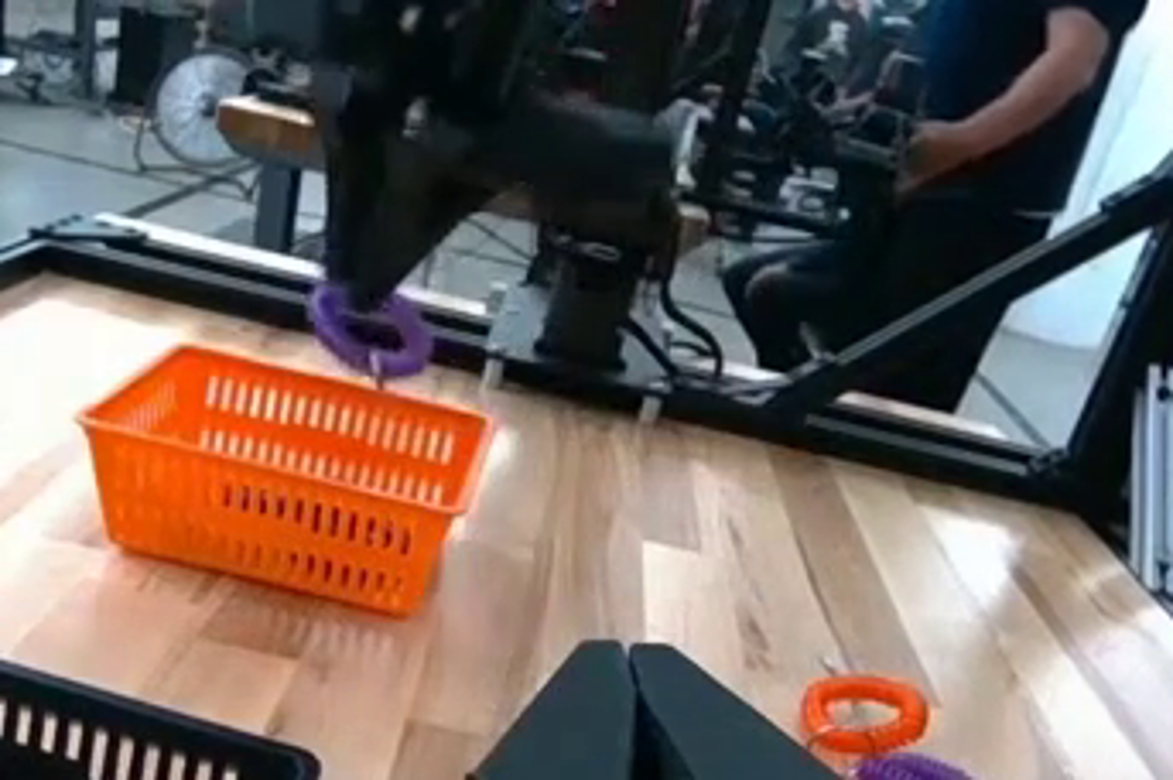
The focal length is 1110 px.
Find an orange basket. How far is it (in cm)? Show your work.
Pixel: (285, 477)
Endpoints: (87, 429), (453, 518)
Apparent size = √((453 - 87)² + (518 - 429)²) = 377 px
Real size ≈ 14.2 cm
Depth = focal length × real size / apparent size = 1110 × 14.2 / 377 = 41.8 cm
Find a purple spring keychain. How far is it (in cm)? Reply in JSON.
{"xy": [901, 774], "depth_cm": 40.1}
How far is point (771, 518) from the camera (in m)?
0.643
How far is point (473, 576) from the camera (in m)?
0.497
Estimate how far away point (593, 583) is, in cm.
51.6
